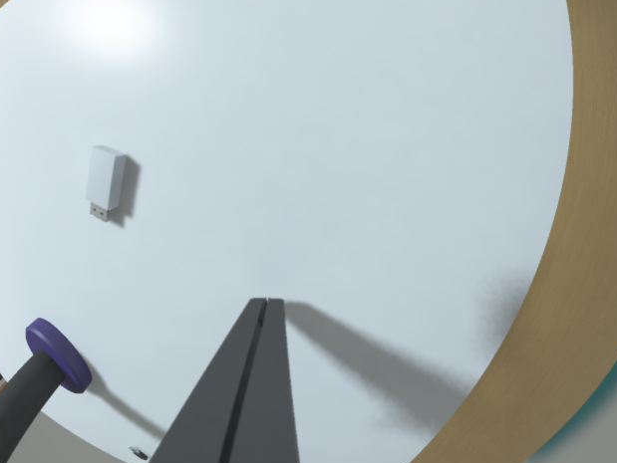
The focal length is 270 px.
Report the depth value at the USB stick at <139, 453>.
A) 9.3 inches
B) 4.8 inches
A
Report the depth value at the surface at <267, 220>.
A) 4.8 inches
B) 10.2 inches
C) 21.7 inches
A
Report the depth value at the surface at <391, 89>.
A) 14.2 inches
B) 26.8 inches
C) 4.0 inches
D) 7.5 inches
C
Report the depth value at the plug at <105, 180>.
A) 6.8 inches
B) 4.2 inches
B
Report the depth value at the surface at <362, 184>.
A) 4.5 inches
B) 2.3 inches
A
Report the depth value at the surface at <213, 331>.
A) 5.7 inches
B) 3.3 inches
A
